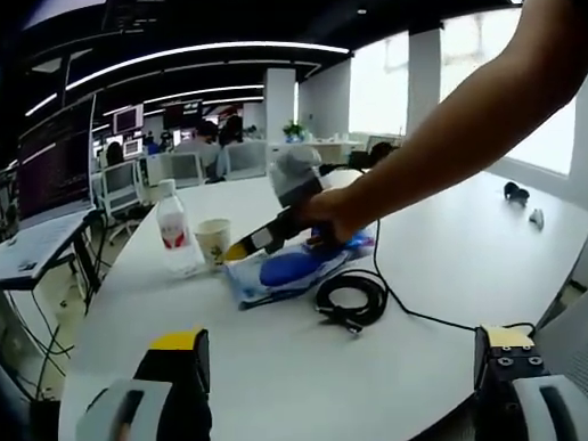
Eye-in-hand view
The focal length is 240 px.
[request] Going by depth from the camera, is the blue pack at (287, 270) the nearer one relative to point (247, 402)?
[reply] No.
[request] how about the cup at (213, 241), is it farther than 31 inches from the camera
[reply] No.
[request] How far into the scene is point (388, 58), counting from the camera? I need it in inches. Leave out the unit.
[reply] 123.1
[request] How far away from the viewer does point (384, 238) sit? I need it in inches. Leave out the unit.
[reply] 20.7
[request] Point (394, 172) — depth? I need it in inches. Leave out the unit.
[reply] 9.5
[request] Straight-line distance, the blue pack at (287, 270) to the cup at (213, 241)? I need it in inches. Leave out the unit.
[reply] 5.5
[request] Which is the more distant of point (375, 335) and point (385, 89)?
[reply] point (385, 89)
[request] Using depth, how far is point (384, 238) from point (394, 172)? I need it in inches. Leave out the unit.
[reply] 12.5
